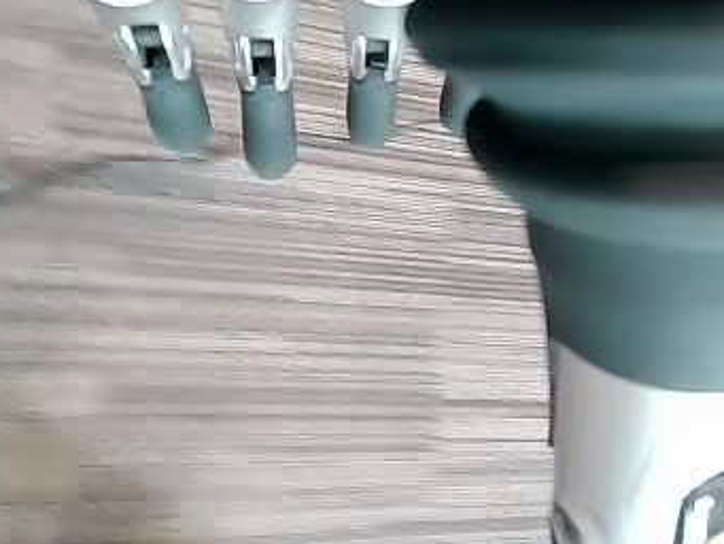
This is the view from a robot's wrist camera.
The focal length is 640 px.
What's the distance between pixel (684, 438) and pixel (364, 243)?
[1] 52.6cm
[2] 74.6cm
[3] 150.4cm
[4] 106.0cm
1
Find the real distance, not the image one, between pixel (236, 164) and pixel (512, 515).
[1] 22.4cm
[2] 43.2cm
2
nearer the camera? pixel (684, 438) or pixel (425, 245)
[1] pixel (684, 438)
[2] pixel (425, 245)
1
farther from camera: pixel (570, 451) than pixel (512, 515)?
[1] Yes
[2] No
2
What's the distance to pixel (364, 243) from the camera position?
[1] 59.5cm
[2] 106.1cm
1
